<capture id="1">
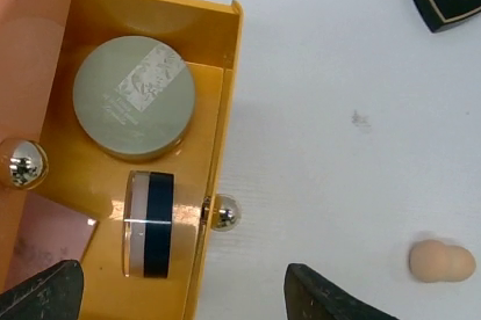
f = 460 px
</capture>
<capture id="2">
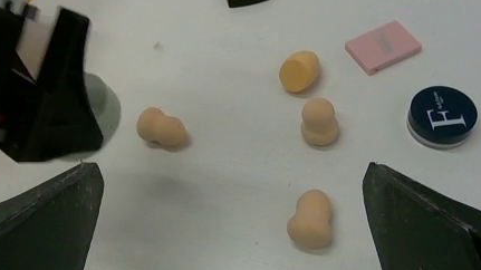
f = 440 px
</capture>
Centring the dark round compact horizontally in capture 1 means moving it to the right.
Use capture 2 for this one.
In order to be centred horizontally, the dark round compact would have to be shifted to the left.
